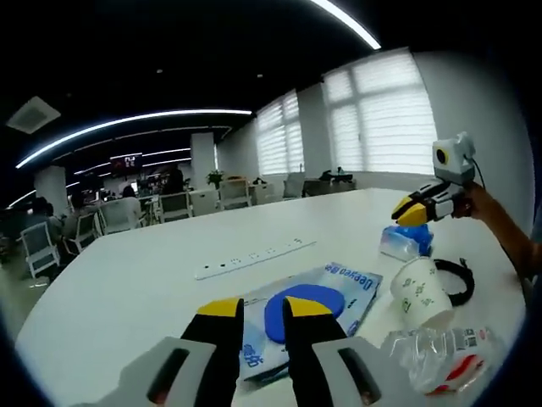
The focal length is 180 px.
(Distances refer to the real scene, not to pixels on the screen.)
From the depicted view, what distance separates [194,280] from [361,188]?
97.20 inches

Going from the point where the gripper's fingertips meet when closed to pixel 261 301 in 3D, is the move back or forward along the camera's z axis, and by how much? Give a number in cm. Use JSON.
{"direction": "forward", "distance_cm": 9.2}

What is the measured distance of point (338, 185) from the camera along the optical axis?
7.143 ft

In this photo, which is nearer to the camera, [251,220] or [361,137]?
[251,220]

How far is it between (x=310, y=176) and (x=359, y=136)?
1148mm

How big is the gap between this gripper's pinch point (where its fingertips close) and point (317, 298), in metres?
0.121

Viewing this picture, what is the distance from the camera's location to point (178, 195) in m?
2.302

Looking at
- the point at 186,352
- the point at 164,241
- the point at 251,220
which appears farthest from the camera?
the point at 251,220

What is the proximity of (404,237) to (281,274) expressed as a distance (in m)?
0.262

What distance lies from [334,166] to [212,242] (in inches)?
99.93

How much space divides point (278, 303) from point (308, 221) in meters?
0.437

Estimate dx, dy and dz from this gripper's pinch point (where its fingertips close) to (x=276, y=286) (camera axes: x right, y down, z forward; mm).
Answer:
(15, 53, 121)

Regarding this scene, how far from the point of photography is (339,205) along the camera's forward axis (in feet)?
2.769

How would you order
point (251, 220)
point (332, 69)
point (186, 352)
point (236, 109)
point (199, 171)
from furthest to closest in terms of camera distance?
point (199, 171) → point (236, 109) → point (332, 69) → point (251, 220) → point (186, 352)

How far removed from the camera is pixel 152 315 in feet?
0.620

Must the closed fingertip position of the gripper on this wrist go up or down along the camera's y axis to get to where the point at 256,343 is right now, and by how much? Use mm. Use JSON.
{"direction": "down", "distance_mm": 76}

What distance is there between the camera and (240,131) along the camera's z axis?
4925mm

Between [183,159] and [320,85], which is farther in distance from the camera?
[183,159]

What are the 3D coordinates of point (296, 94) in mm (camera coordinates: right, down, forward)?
(548, -2290, 2849)

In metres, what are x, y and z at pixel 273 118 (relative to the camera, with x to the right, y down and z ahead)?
(0.110, -2.132, 3.585)

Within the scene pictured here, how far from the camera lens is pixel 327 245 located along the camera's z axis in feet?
1.329

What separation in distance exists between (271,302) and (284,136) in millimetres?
3644

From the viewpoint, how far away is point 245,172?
5025 mm

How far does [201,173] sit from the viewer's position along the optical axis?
4.904m

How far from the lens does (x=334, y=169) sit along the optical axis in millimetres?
2590

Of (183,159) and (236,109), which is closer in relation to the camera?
(236,109)

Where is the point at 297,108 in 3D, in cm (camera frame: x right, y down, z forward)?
(55.9, -201.2, 294.4)
